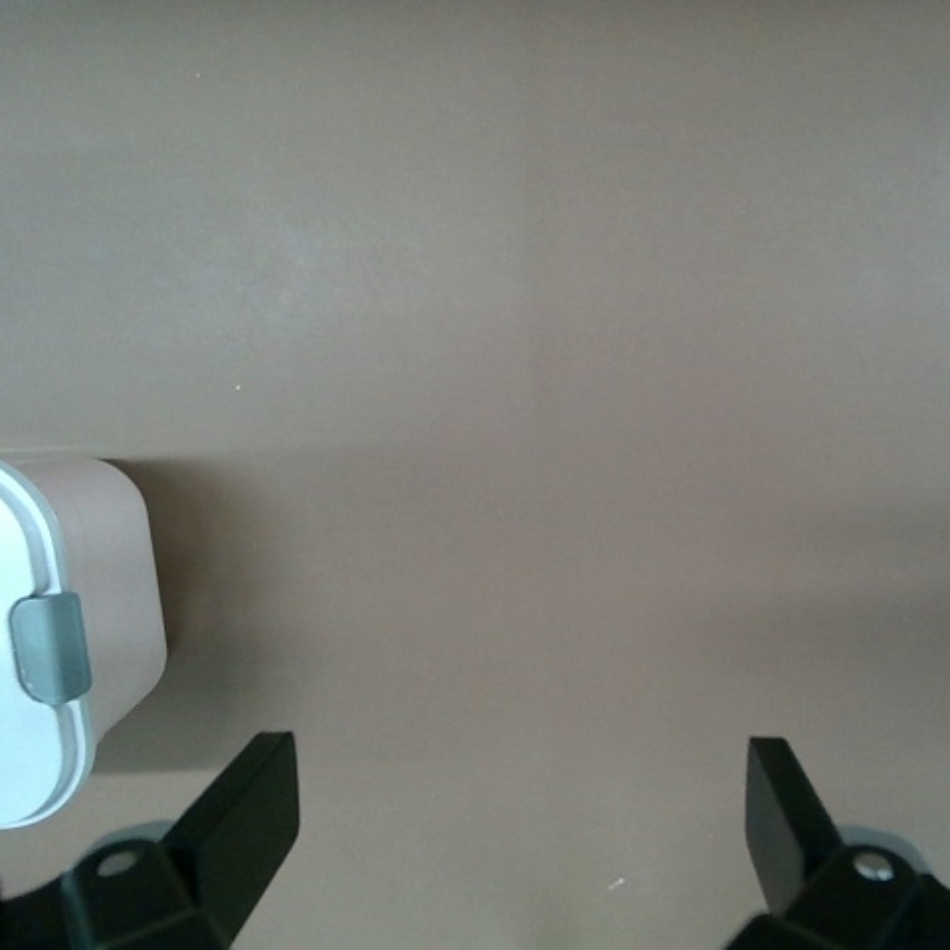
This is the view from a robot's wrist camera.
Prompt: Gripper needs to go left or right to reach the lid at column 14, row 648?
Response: left

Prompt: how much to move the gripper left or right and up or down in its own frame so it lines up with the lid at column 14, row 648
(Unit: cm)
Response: left 31.4 and down 7.0

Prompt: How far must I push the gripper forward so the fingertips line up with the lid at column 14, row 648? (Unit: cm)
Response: 27.1

